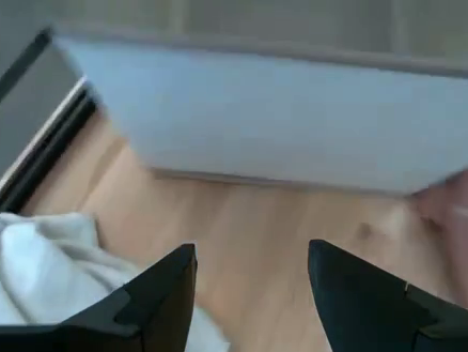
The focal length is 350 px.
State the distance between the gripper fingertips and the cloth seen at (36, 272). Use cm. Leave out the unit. 26
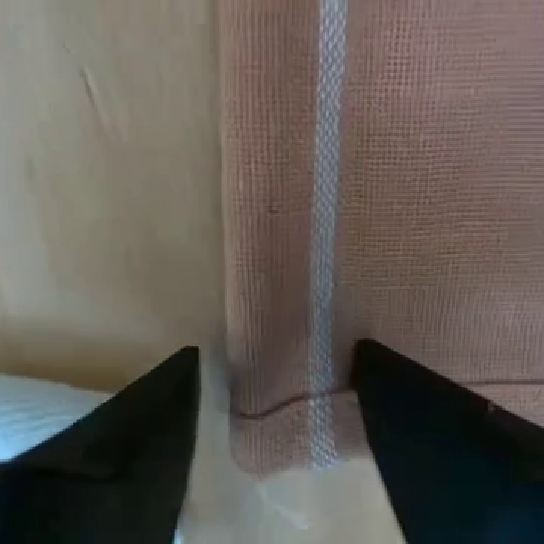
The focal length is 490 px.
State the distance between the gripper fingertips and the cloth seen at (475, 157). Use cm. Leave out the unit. 6
